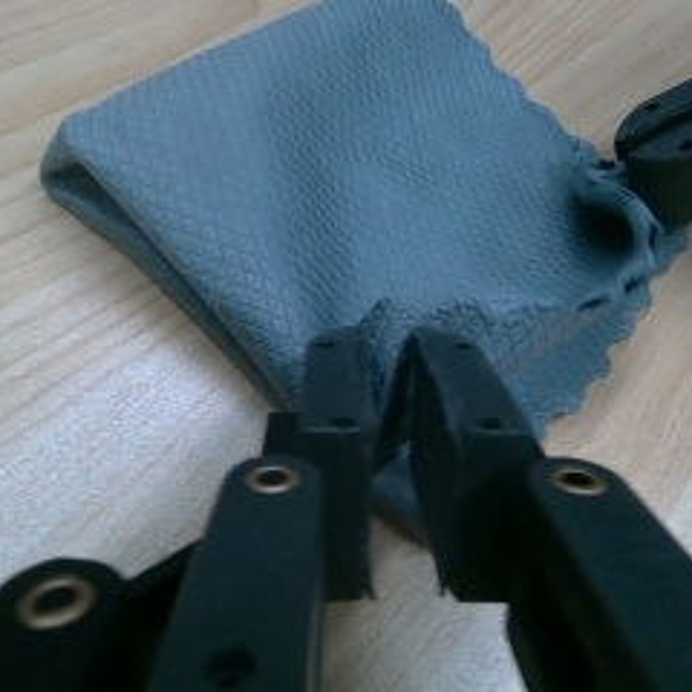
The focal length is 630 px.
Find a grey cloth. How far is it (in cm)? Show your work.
Pixel: (333, 177)
Endpoints: (201, 55), (578, 403)
Size in the image = sqrt((578 - 201)**2 + (403 - 55)**2) = 513 px
Physical size ~ 10.2 cm
Distance from the camera = focal length * physical size / size in the image = 630 * 10.2 / 513 = 12.5 cm
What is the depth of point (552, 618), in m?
0.062
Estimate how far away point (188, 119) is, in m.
0.117
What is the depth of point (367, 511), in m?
0.072
